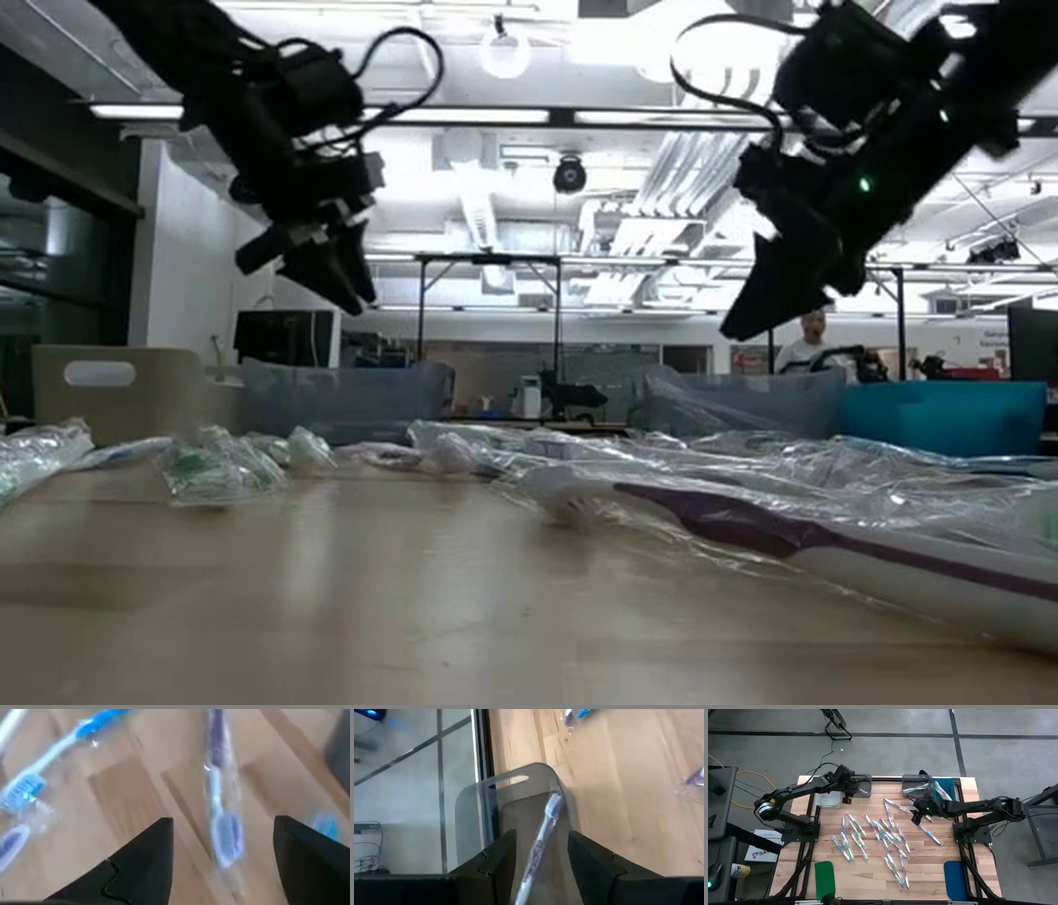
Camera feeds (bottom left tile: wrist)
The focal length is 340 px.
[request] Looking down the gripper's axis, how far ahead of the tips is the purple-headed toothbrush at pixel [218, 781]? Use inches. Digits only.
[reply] 4.1
